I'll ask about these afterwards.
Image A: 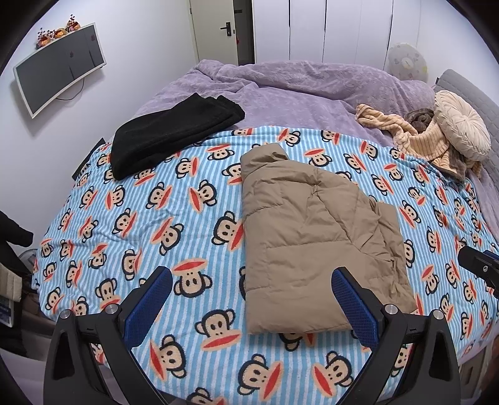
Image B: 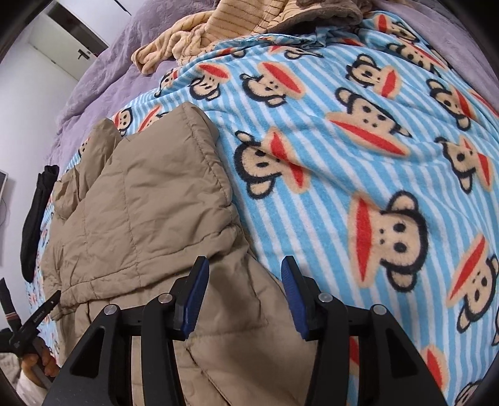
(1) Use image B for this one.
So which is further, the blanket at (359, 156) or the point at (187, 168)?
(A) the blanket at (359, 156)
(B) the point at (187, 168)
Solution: (B) the point at (187, 168)
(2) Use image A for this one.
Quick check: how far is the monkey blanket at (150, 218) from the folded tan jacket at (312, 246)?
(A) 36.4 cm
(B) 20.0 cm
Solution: (A) 36.4 cm
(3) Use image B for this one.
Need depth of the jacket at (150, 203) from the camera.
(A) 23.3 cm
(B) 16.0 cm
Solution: (B) 16.0 cm
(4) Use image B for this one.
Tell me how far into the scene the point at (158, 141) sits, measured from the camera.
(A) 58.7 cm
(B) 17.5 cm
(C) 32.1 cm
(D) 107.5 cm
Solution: (B) 17.5 cm
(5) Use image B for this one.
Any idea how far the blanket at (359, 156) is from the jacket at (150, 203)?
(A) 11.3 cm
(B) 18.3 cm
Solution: (B) 18.3 cm
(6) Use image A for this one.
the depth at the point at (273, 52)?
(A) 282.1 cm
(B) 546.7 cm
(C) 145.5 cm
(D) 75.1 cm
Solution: (C) 145.5 cm
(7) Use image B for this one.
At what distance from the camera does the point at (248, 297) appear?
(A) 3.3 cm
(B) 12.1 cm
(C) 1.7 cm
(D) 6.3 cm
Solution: (B) 12.1 cm
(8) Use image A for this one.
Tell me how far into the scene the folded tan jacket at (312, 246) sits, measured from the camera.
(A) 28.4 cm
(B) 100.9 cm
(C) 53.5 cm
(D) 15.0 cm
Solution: (A) 28.4 cm
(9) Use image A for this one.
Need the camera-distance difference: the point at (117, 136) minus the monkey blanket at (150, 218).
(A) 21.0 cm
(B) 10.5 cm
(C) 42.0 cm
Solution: (B) 10.5 cm
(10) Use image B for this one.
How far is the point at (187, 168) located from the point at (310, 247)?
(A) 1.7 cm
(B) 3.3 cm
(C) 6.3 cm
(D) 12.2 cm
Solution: (D) 12.2 cm
